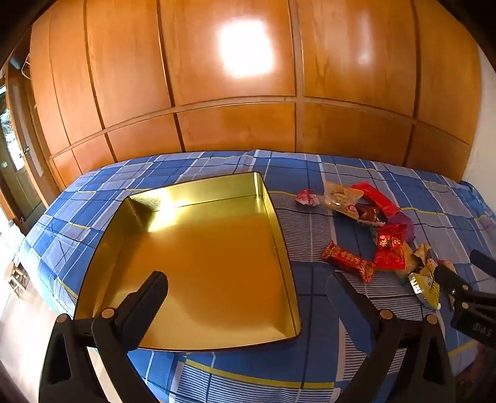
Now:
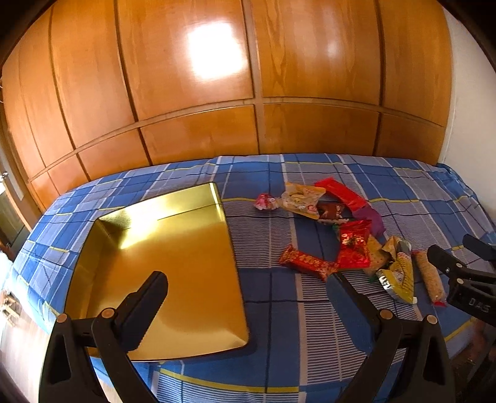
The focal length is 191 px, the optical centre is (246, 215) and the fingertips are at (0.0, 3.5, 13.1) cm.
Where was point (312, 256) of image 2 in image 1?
[352, 254]
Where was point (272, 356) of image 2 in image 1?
[310, 351]
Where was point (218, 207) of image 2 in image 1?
[257, 198]
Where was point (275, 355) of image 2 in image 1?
[315, 350]
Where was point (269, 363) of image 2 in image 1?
[307, 358]
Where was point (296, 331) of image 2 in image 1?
[336, 327]
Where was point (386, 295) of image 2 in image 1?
[415, 298]
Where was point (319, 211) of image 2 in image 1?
[358, 212]
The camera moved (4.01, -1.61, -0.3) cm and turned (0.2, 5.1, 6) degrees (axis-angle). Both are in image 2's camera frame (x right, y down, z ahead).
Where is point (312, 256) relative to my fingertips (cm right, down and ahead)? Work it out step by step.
Match in image 1: (352, 254)
Lens distortion: too large to triangulate
Depth ~ 24.4 cm
Right of the camera ~ 8.9 cm
Down from the camera ~ 5.6 cm
From the fingertips = (right, down, depth) - fingertips = (8.9, 5.6, 24.4) - (0.0, 3.5, 13.1) = (8.9, 2.1, 11.3) cm
Is that point where the fingertips would close? no
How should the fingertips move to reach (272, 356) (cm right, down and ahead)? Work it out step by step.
Match in image 1: (310, 351)
Lens distortion: too large to triangulate
Depth ~ 16.1 cm
Right of the camera ~ 2.7 cm
Down from the camera ~ 14.9 cm
From the fingertips = (right, down, depth) - fingertips = (2.7, 14.9, 16.1) - (0.0, 3.5, 13.1) = (2.7, 11.4, 3.0) cm
Is that point where the fingertips would close? no
